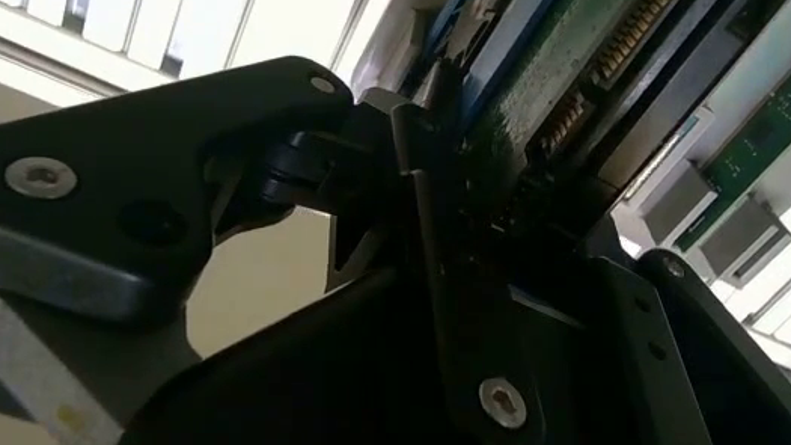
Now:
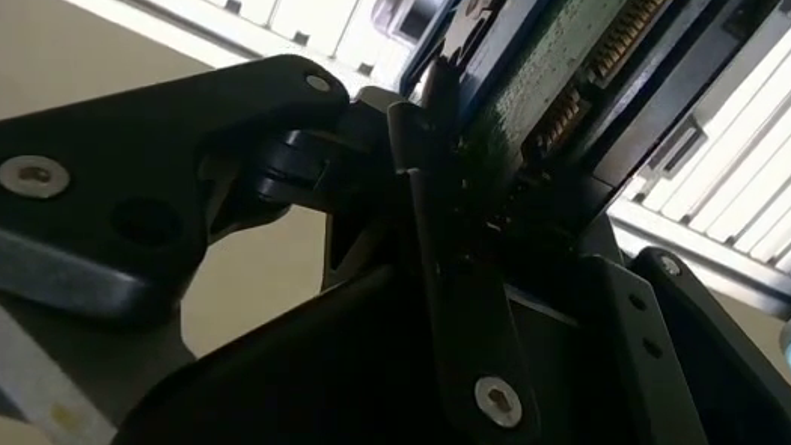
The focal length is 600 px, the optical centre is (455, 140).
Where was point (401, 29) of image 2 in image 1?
hidden
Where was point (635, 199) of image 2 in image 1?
hidden
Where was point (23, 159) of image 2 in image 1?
on the gripper
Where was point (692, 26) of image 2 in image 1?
moved
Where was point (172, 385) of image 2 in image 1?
on the gripper
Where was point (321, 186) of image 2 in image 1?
on the gripper
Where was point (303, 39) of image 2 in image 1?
hidden
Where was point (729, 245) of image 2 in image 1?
out of view
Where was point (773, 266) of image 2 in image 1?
out of view
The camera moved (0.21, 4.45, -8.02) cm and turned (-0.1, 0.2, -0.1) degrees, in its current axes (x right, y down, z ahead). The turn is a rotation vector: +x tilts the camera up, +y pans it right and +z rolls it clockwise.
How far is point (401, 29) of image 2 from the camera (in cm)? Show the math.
Same point in image 1: hidden, so can't triangulate
Estimated depth ≈ 33.0 cm
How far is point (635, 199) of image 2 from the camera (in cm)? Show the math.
Same point in image 1: hidden, so can't triangulate
Estimated depth ≈ 40.0 cm
